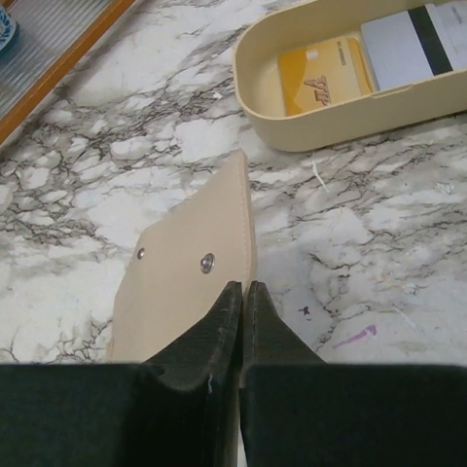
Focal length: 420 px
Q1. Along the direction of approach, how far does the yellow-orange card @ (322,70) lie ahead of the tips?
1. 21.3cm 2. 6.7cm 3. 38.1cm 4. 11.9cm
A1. 1

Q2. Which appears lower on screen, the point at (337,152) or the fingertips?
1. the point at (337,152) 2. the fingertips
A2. 2

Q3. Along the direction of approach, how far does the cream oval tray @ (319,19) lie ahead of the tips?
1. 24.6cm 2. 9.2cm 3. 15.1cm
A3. 1

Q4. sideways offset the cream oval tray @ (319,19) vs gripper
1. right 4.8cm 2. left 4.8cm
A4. 1

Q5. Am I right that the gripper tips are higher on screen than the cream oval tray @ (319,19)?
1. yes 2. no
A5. 2

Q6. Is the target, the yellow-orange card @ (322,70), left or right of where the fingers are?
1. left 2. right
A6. 2

